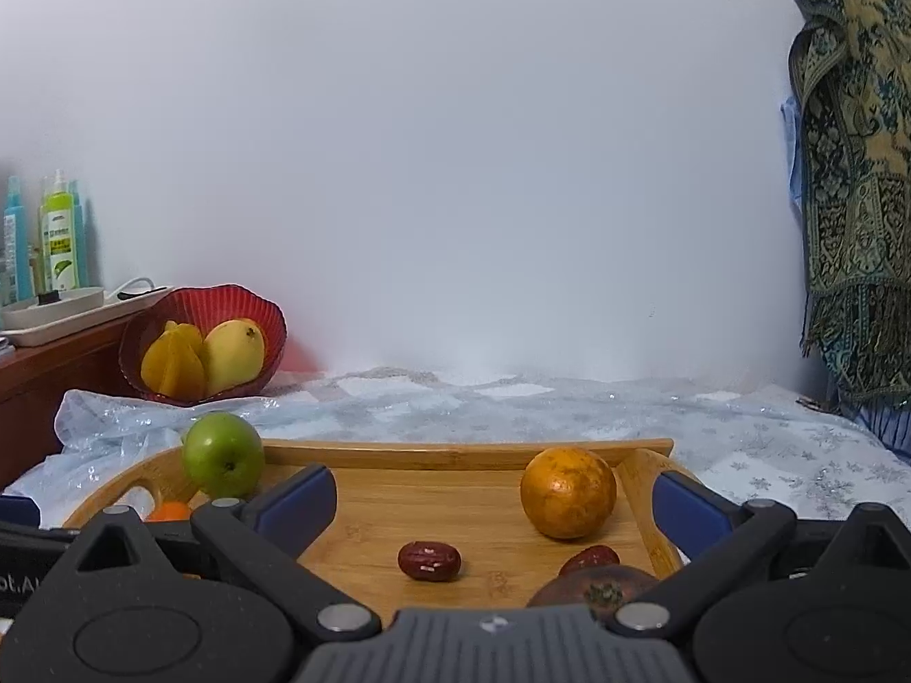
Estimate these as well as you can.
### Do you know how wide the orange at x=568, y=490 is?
5.2 centimeters.

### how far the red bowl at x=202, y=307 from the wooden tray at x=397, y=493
47.8 centimeters.

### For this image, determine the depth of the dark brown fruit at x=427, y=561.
23.5 centimeters.

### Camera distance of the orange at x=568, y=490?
25.6 centimeters.

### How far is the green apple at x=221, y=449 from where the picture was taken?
28.7 centimeters.

